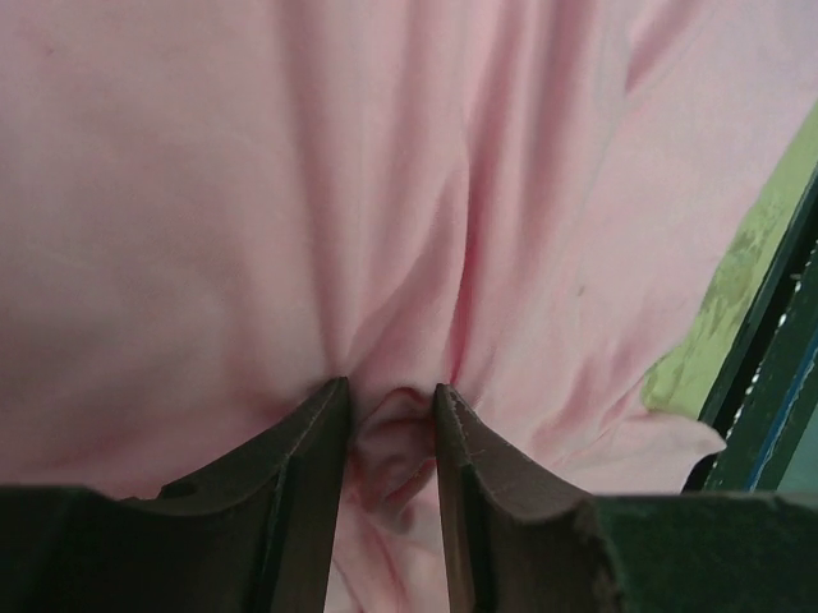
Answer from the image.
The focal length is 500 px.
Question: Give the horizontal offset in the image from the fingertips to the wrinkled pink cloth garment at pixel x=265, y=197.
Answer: 30 millimetres left

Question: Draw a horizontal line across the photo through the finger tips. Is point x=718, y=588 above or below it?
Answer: below

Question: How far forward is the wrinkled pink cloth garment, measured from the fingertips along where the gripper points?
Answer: about 25 millimetres

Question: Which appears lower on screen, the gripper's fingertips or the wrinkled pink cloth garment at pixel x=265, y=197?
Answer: the gripper's fingertips

